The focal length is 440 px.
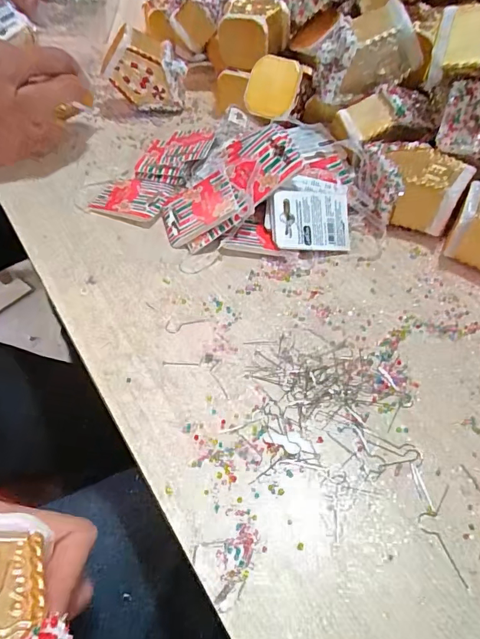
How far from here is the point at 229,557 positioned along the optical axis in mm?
197

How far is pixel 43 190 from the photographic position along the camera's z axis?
0.37 m

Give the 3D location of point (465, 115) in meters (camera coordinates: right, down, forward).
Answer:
(0.173, -0.156, 0.333)

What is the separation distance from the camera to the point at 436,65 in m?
0.33

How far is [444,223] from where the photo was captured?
329 millimetres

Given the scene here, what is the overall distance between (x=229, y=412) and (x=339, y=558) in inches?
3.47

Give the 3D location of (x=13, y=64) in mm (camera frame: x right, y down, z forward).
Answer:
(-170, -192, 327)

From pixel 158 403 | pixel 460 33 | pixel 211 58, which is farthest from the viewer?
pixel 211 58

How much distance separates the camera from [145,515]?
289 millimetres

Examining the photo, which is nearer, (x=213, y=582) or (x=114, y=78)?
(x=213, y=582)

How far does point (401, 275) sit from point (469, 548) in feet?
0.59

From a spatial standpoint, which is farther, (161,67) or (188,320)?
(161,67)

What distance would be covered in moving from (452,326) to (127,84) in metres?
0.38

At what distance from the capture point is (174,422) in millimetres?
238

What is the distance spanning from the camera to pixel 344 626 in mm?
183

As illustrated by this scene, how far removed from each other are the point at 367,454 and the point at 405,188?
0.20 meters

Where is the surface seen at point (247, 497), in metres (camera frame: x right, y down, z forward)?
(0.004, 0.087, 0.214)

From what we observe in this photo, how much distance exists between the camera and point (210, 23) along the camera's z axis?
457 mm

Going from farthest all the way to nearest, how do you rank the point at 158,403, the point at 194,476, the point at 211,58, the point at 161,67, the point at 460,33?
the point at 211,58
the point at 161,67
the point at 460,33
the point at 158,403
the point at 194,476

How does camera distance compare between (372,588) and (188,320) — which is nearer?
(372,588)

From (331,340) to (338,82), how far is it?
0.23m

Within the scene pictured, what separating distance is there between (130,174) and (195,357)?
199mm

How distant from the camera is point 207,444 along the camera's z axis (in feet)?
0.75
